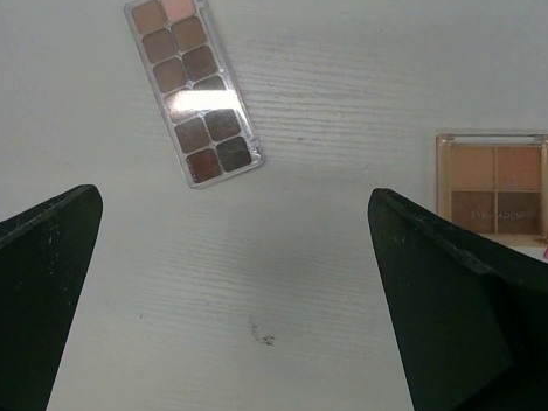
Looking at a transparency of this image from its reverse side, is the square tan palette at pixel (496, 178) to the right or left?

left

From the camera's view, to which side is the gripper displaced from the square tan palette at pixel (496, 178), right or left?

left

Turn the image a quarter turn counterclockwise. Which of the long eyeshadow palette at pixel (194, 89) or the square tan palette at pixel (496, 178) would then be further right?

the square tan palette

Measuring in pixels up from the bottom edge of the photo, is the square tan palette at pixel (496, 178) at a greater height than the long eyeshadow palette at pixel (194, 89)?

no

